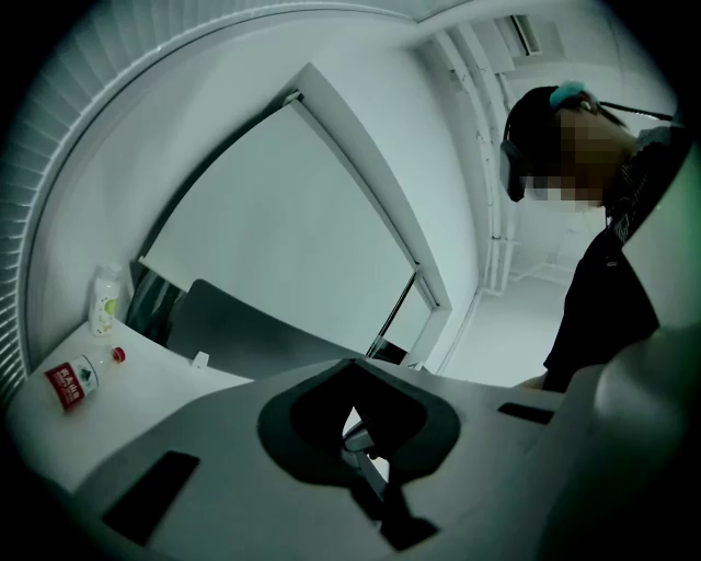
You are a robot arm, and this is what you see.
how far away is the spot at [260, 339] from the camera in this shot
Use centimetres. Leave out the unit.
45.6
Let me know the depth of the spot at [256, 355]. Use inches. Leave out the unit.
18.1
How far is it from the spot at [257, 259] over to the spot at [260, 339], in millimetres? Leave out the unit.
283
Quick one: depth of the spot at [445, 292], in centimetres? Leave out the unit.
140.3
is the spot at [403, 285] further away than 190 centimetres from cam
No.
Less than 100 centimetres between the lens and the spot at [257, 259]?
Yes.
